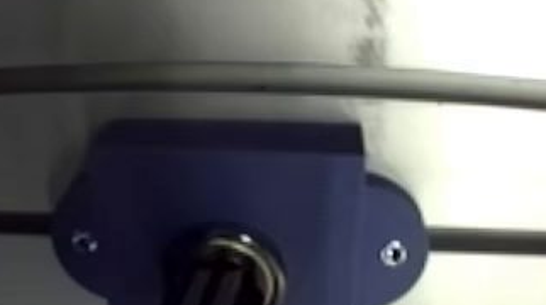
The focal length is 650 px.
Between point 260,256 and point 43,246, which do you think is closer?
point 260,256

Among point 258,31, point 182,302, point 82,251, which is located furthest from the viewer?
point 82,251

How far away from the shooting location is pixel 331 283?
179 mm

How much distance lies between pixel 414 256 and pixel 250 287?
0.178 feet

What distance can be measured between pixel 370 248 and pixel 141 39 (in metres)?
0.092

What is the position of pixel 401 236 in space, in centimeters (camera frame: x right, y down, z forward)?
(3.8, 2.5, 19.1)

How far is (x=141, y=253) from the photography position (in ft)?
0.597

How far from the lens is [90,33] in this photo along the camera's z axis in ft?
0.605

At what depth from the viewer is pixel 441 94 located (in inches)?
7.47

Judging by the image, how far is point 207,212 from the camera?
17.6cm

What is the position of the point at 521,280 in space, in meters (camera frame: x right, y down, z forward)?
(0.083, 0.042, 0.204)

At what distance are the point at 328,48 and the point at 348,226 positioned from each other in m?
0.050

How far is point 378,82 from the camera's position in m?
0.190

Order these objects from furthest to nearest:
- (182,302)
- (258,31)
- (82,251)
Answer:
(82,251)
(258,31)
(182,302)

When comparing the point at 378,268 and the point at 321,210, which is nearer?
the point at 321,210

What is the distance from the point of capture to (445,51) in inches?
7.03

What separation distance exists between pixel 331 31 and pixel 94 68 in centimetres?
7.3

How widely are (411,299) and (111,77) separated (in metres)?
0.121

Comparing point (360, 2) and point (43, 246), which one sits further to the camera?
point (43, 246)

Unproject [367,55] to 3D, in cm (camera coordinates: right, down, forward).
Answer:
(2.6, -2.8, 18.1)

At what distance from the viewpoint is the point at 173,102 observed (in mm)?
191

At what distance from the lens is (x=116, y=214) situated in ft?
0.584

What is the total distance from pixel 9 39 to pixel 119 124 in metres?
0.045
